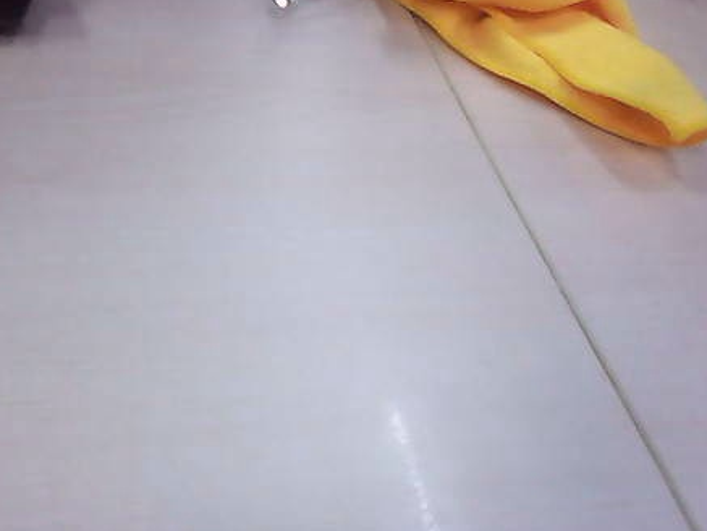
Compare the depth of the point at column 49, row 403 and the point at column 568, row 254. Which is farther?
point at column 568, row 254

The point at column 59, row 507 is how far from the point at column 615, row 248? Use cm. Number only.
26.4

Depth of the point at column 151, row 348 from the viewer? Use cm. Number only.
25.3

At what distance from the camera does the point at column 93, row 16 appear? Use cm. Number only.
40.2

